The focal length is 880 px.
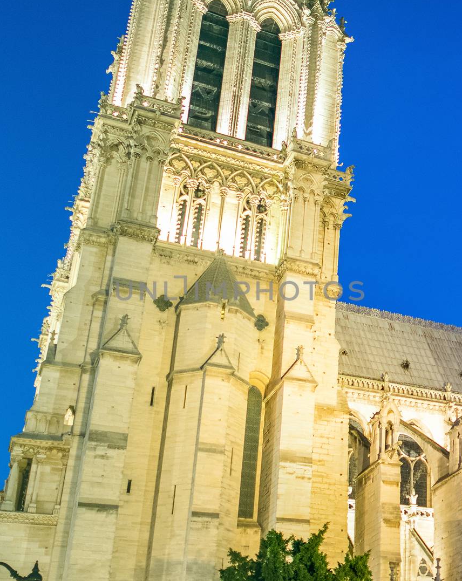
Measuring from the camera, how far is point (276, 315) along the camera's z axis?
37.2 meters

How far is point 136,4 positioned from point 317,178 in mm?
12113

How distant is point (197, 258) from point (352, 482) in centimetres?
1279

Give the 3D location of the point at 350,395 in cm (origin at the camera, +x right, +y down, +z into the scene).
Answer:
(586, 515, 4306)

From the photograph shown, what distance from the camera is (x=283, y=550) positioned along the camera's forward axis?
24213 millimetres

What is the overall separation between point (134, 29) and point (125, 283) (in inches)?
540

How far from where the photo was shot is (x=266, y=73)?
44675 millimetres

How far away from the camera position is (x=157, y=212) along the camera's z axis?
121ft

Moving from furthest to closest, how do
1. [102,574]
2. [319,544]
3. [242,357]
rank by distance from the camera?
[242,357], [102,574], [319,544]

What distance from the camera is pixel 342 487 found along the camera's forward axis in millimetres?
34894

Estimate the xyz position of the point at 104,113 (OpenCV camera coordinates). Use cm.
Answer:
(-553, -780, 3846)

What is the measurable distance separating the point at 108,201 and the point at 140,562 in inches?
587

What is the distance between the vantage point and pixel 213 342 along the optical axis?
33.8 meters

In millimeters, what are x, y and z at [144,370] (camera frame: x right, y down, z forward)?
(-3379, 3116, 34193)

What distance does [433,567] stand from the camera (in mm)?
37434

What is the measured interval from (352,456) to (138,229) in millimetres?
14889

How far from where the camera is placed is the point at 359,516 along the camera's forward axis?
3780 cm

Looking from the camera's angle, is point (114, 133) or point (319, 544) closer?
point (319, 544)

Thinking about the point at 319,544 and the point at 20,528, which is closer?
the point at 319,544

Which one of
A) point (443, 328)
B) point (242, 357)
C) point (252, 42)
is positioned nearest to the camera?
point (242, 357)

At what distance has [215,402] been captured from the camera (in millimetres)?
32424

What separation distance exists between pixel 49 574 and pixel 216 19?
28.0 metres
